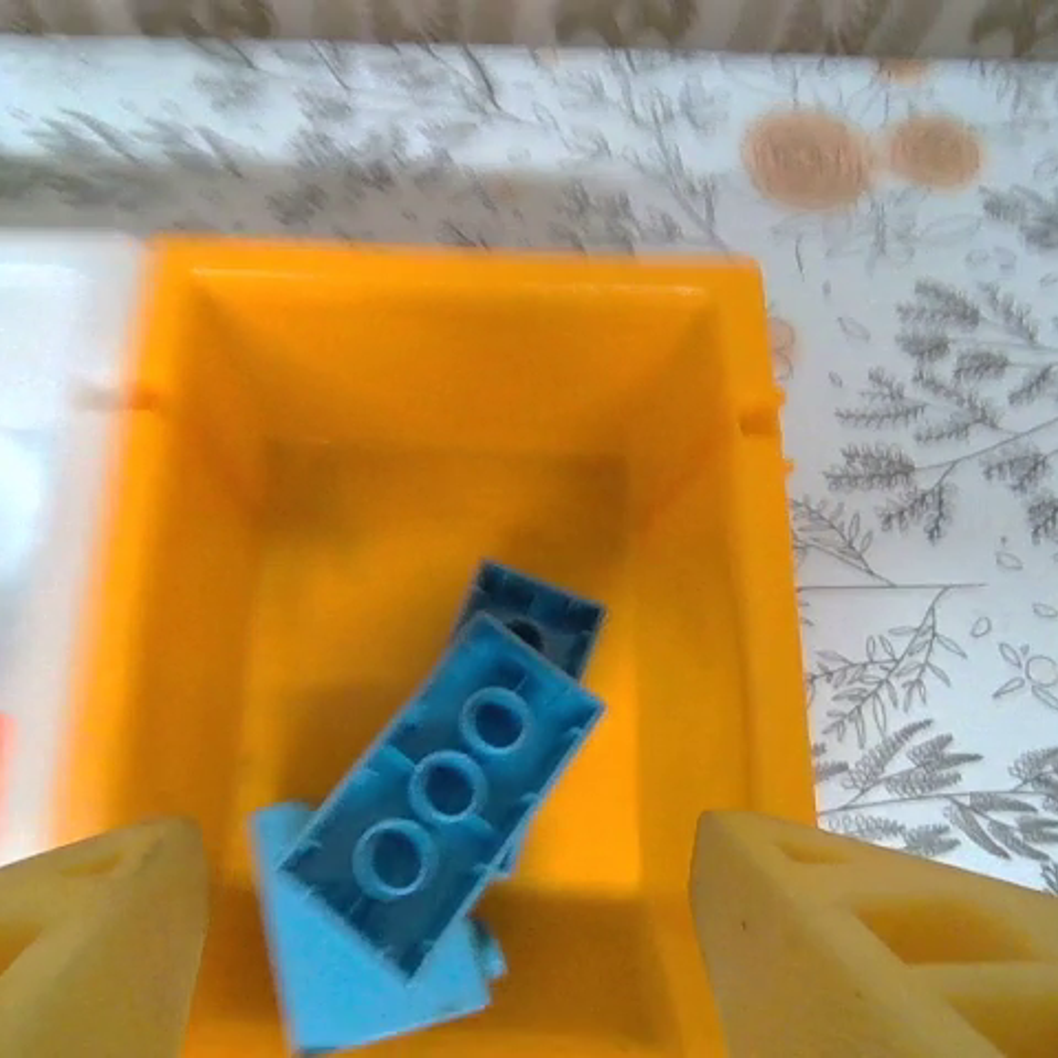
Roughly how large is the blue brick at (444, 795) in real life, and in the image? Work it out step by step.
Actual size ≈ 6.0 cm
Edges: (345, 921), (549, 664)
Size in pixels = sqrt((549 - 345)^2 + (921 - 664)^2) = 328 px
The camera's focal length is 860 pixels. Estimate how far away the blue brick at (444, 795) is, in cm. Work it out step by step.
Depth = focal length * actual size / size in pixels = 860 * 6.0 / 328 = 15.7 cm
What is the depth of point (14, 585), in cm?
22.6
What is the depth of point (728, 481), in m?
0.156
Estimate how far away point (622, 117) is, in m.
0.272
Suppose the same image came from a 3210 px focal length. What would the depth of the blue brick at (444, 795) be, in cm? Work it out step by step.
Depth = focal length * actual size / size in pixels = 3210 * 6.0 / 328 = 58.7 cm
